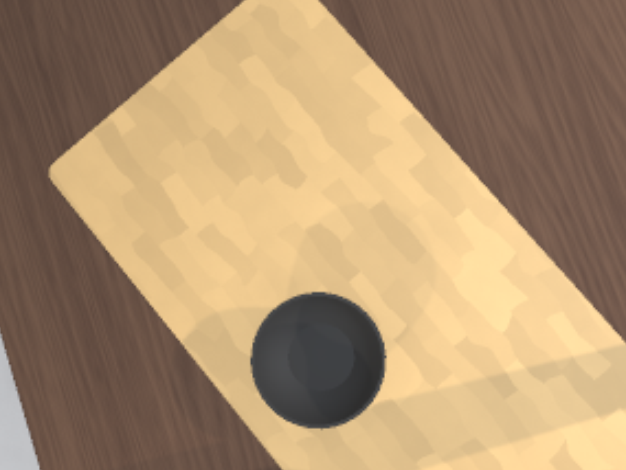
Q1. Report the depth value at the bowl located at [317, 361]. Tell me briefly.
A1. About 396 millimetres from the camera.

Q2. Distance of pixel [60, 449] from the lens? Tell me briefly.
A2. 408 millimetres or so.

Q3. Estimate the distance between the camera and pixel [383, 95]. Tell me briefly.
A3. 440 millimetres from the camera.

